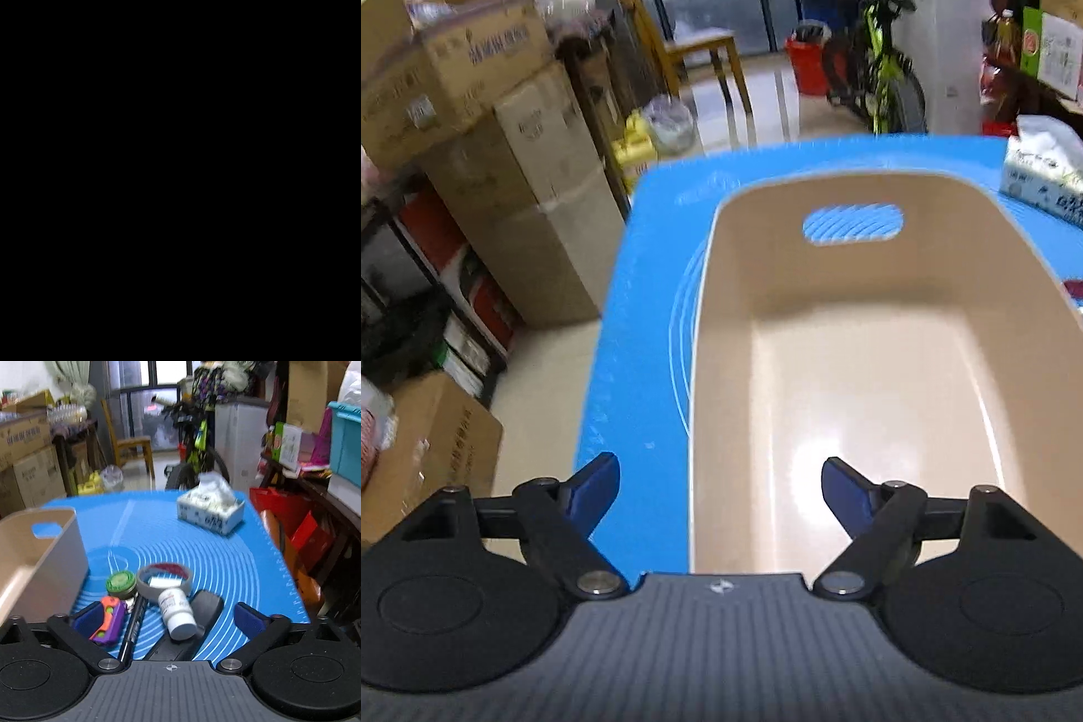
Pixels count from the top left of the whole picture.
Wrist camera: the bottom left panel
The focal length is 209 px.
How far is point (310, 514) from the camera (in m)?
0.698
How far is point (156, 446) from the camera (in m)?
2.915
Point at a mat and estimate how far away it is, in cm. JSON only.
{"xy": [228, 555], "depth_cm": 37.9}
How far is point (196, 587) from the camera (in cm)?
32.5
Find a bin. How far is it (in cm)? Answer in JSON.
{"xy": [20, 572], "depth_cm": 35.8}
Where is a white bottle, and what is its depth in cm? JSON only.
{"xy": [177, 611], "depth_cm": 23.8}
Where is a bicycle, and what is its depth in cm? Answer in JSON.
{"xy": [197, 452], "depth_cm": 95.6}
